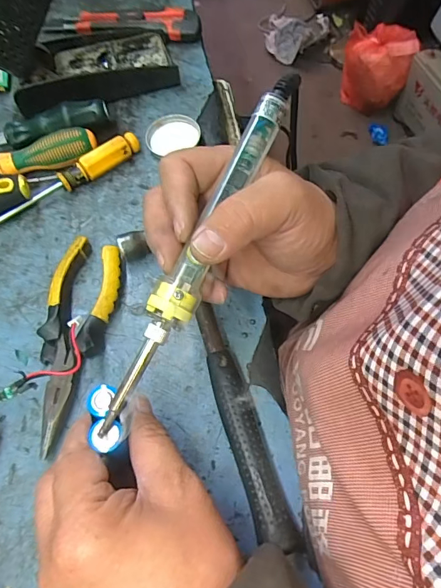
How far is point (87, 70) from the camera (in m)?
0.425
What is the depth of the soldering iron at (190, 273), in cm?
24.6
